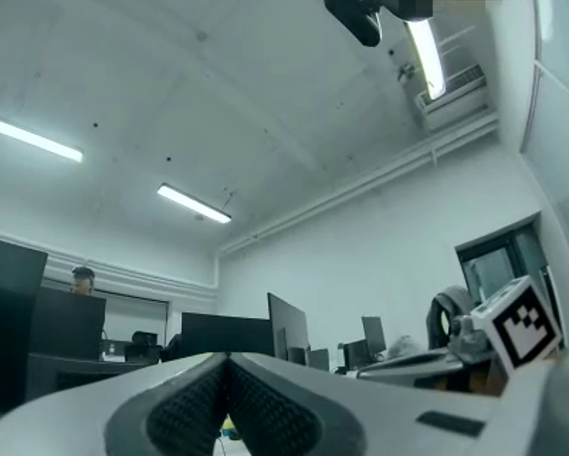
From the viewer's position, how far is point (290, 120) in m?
2.588

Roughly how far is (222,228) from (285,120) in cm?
242.5

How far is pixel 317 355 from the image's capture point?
45.49 inches

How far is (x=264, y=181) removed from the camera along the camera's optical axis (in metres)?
3.385

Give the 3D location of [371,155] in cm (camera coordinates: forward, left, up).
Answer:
(315.9, -129.3, 105.0)

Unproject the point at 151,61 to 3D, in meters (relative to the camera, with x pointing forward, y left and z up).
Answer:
(1.585, 1.202, 1.732)

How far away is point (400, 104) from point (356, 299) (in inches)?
100.04

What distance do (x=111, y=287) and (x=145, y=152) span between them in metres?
2.251

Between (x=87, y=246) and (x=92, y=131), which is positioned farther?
(x=87, y=246)

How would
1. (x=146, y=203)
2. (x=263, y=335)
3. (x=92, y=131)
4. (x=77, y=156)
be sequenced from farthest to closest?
(x=146, y=203)
(x=92, y=131)
(x=77, y=156)
(x=263, y=335)

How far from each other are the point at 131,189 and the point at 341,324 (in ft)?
11.989

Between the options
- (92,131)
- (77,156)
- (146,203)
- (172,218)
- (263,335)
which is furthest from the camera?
(172,218)

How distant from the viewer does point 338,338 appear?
260.6 centimetres

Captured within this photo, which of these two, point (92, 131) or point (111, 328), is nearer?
point (92, 131)

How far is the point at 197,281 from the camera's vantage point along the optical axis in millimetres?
3717

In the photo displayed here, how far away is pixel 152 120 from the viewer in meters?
2.105

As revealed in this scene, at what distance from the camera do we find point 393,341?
2291 mm

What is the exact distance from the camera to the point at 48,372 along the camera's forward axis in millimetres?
229

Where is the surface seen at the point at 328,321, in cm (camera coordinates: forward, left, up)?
(275.5, -62.0, -121.5)

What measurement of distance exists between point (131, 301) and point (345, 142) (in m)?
4.218

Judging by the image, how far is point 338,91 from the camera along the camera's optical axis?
7.800 ft

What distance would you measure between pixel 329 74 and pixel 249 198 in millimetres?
2187

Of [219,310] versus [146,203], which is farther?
[219,310]
